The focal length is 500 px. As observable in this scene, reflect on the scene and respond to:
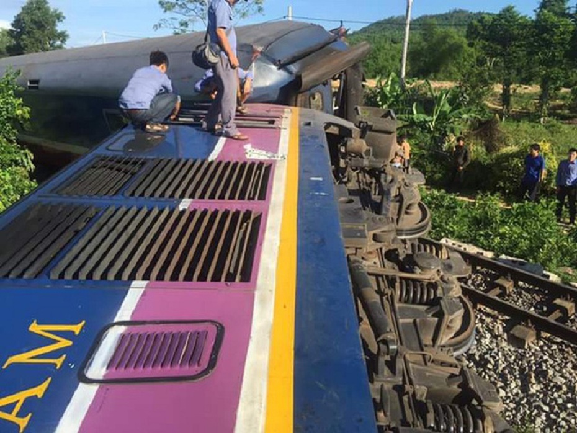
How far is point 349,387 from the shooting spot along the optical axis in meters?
1.56

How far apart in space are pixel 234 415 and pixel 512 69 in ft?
90.6

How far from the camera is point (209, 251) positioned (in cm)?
240

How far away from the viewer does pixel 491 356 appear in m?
4.73

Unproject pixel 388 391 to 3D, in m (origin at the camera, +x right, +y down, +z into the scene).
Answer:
(0.44, 0.77, 2.22)

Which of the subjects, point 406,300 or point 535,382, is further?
point 535,382

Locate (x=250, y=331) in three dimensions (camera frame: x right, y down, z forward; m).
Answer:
(-0.13, 0.41, 1.77)

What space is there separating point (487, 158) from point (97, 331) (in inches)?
478

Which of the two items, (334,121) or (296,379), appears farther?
(334,121)

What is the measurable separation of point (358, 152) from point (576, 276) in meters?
3.51

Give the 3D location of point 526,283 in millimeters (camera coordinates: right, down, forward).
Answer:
(2847, 798, 5996)

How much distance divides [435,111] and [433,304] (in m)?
12.8

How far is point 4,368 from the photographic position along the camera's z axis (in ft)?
5.16

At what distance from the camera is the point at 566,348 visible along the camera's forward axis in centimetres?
488

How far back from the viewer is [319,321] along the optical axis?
1869 mm

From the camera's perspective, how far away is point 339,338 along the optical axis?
1.78 m

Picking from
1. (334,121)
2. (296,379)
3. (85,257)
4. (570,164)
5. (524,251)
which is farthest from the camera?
(570,164)

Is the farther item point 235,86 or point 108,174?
point 235,86

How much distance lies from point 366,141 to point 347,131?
1.77 ft

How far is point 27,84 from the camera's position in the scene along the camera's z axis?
344 inches

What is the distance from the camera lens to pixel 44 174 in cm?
948

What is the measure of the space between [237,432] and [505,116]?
22.5m

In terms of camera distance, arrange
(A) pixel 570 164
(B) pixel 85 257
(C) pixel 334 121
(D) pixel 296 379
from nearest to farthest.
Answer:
(D) pixel 296 379, (B) pixel 85 257, (C) pixel 334 121, (A) pixel 570 164
